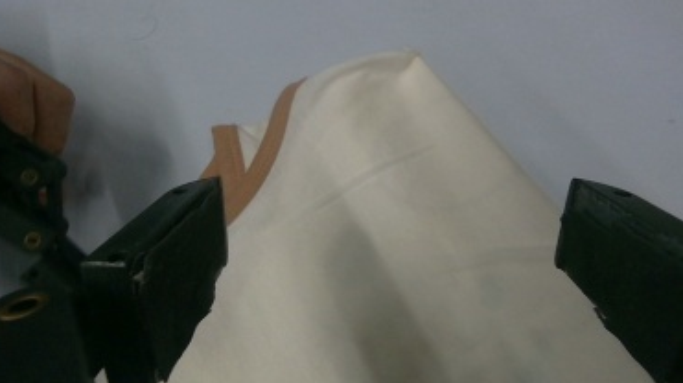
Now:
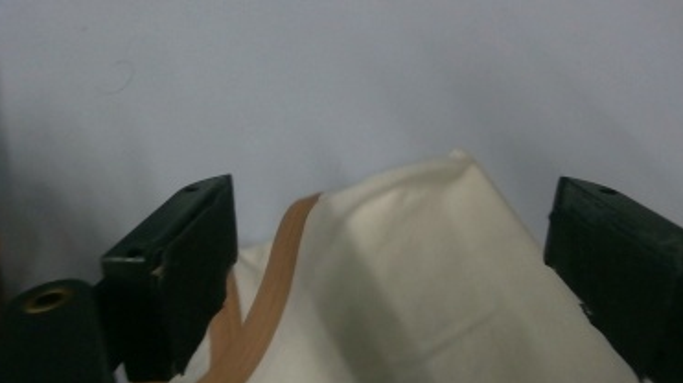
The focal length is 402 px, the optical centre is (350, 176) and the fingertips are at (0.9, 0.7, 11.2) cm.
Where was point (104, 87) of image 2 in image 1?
[133, 35]
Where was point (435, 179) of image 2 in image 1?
[388, 66]
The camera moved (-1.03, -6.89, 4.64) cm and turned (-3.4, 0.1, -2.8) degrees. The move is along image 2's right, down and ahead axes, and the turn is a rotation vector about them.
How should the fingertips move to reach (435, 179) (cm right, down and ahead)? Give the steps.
Same point in image 1: (388, 66)
Lens distortion: small
Corrected for the turn = (388, 66) rotated by (3.4, -0.1, 2.8) degrees = (394, 42)
Shift in y = 42 - 179 = -137 px
Pixels from centre = 42 - 176 = -134 px
Depth = (focal length × move down - pixels from centre × move ahead) / shift = (402 × (-6.89) - (-134) × 4.64) / (-137) = (-2769.78 - (-621.76)) / (-137) = -2148.02 / (-137) = 15.7 cm
Right of the camera = (x - centre x) × depth / focal length = (435 - 350) × 15.7 / 402 = 3.3 cm
Down from the camera = (y - centre y) × depth / focal length = (179 - 176) × 15.7 / 402 = 0.1 cm
From the fingertips = (right, down, depth) - fingertips = (3.3, 0.1, 15.7) - (0.9, 0.7, 11.2) = (2.4, -0.6, 4.5) cm
Between the fingers? no
